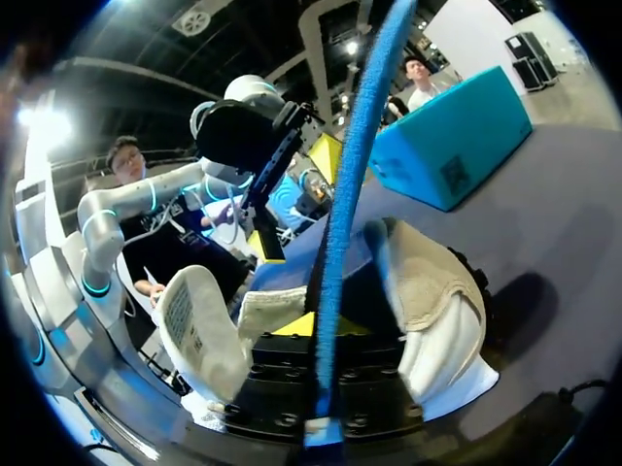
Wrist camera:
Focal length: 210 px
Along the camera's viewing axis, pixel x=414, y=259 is 7.3 centimetres out.
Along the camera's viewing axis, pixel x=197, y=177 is 55.4 centimetres out.
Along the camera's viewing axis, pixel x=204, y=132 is 15.4 centimetres out.
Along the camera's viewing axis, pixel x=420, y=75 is 101.6 centimetres out.
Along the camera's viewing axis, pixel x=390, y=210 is 41.5 centimetres out.
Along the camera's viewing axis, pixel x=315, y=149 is 14.0 centimetres out.
